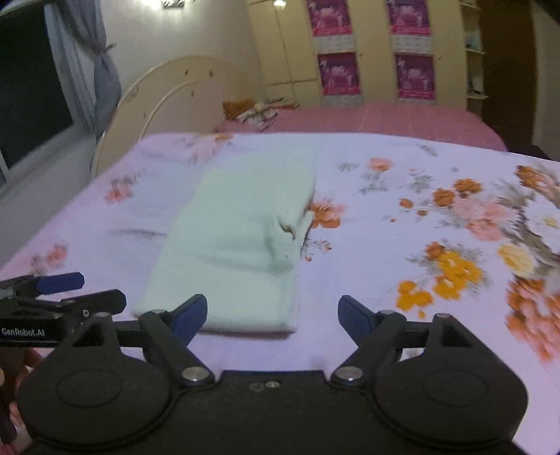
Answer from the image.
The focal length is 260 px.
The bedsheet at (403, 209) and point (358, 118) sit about 1376 millimeters from each other.
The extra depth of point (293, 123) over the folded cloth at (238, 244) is 1406 millimeters.
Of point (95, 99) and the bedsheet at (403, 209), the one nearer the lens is the bedsheet at (403, 209).
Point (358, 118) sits 1479 millimeters from the camera.
